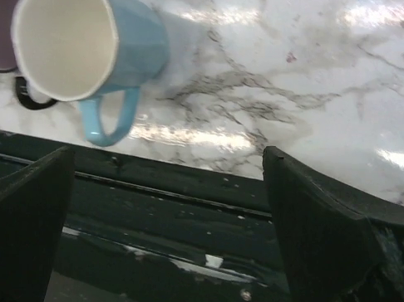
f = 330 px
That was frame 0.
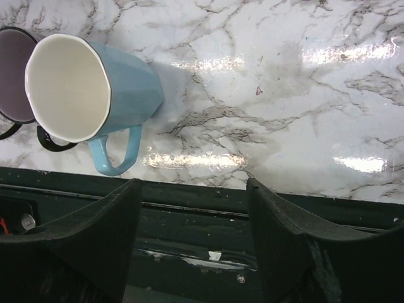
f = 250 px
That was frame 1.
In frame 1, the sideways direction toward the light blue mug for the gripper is left.
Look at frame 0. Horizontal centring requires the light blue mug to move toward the right.
